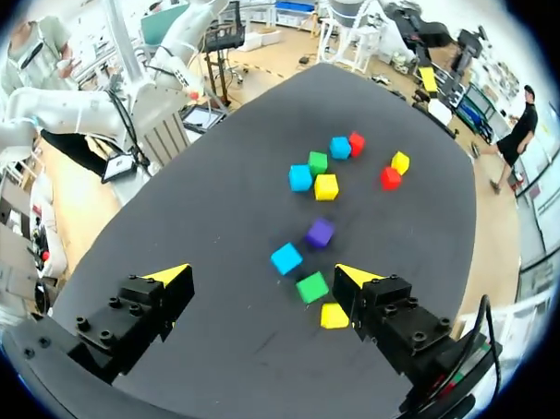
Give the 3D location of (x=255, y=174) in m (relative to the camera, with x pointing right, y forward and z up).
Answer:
(-0.042, 0.332, 0.060)

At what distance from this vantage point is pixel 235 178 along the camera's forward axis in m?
0.326

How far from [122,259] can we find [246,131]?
34.5 cm

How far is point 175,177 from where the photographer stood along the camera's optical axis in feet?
1.045

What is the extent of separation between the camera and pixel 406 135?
42.0cm

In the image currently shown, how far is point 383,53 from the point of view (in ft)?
7.627

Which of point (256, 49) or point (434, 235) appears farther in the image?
point (256, 49)

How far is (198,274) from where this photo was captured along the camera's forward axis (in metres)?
0.256

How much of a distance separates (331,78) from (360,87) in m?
0.101

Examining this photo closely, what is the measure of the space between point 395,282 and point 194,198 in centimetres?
30.6

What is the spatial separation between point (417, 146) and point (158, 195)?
0.612m

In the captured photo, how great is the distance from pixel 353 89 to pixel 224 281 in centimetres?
60.3

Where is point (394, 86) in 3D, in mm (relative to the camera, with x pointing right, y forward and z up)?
(1630, 1976, 1684)

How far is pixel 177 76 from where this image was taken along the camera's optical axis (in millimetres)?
414

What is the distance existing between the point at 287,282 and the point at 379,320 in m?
0.215

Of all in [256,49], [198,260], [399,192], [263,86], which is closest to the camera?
[198,260]

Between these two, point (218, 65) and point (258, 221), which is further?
point (218, 65)

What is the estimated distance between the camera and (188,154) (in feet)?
1.121

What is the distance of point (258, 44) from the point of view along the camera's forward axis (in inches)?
83.65

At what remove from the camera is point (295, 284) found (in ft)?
0.862

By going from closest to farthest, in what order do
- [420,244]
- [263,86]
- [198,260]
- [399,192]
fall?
[198,260] → [420,244] → [399,192] → [263,86]

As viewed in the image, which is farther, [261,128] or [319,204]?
[261,128]

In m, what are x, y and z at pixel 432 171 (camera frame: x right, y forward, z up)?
(0.391, 0.377, 0.090)
